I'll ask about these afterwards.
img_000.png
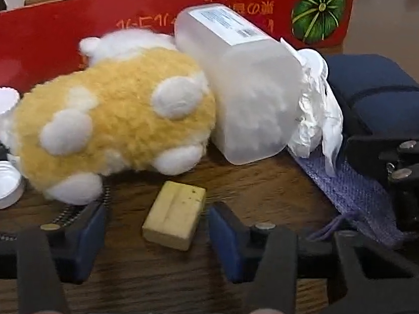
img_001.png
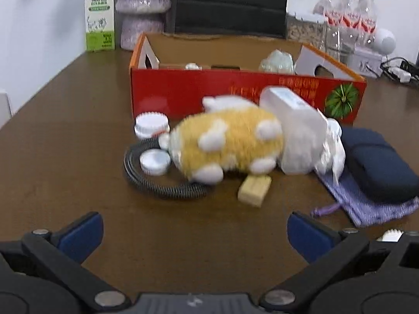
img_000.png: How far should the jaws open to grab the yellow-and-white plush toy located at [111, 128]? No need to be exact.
4 inches
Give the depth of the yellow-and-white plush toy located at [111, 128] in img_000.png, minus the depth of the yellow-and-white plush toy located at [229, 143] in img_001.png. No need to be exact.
-3 inches
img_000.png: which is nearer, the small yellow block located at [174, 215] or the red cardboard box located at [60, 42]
the small yellow block
